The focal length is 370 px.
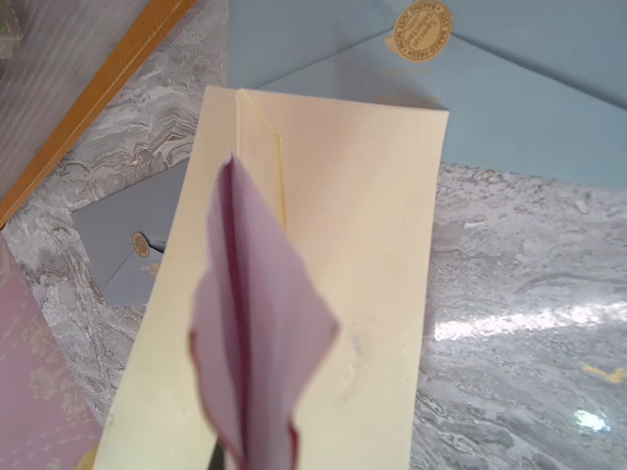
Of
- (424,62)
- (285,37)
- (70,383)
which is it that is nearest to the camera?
(424,62)

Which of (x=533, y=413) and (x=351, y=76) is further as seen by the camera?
(x=533, y=413)

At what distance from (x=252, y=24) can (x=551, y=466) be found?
29.0cm

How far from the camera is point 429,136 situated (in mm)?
190

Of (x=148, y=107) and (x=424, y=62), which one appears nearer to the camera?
(x=424, y=62)

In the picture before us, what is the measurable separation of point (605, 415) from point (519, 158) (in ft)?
0.42

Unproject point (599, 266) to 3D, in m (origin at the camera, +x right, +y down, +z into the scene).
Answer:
(0.124, 0.013, 0.193)

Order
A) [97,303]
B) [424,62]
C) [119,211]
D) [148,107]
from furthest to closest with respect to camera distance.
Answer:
[97,303], [119,211], [148,107], [424,62]

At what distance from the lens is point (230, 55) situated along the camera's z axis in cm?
22.6

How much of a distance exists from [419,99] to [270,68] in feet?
0.29

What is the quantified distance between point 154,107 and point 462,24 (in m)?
0.21

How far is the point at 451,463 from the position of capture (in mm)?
266

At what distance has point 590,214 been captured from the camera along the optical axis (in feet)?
0.61

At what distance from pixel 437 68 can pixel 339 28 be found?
0.174ft

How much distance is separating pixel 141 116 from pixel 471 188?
24.0 cm

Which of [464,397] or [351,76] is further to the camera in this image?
[464,397]

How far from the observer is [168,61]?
248 mm

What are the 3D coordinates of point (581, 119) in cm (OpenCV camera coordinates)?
(10.8, -4.5, 17.6)

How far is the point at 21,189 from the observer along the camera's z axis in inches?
14.10

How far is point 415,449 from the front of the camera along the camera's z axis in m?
0.27

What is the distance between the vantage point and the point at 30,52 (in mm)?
292

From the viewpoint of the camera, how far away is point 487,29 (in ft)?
0.58

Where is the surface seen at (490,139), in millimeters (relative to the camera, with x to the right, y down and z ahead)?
(80, -42, 191)
